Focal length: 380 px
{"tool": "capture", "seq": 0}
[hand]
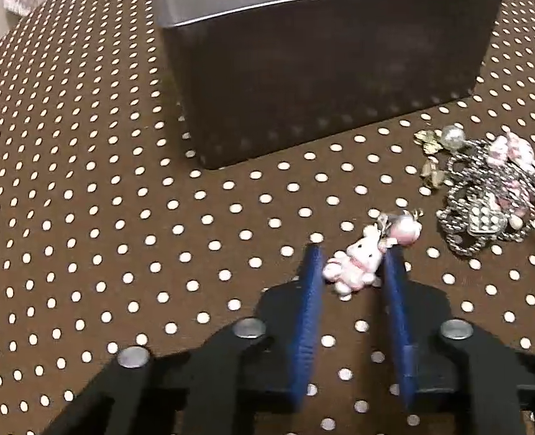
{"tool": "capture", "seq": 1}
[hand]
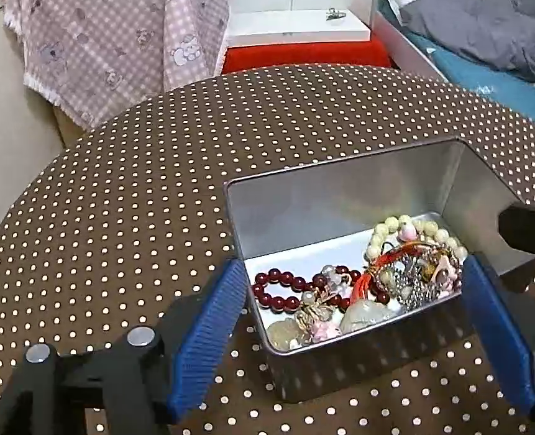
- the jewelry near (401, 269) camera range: 0.21 m.
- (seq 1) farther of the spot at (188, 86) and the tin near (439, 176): The spot at (188, 86).
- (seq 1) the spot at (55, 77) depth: 0.89 m.
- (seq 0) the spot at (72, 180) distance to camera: 0.16 m.
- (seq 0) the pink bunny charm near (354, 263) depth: 0.12 m.
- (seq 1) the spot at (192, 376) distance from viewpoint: 0.08 m.
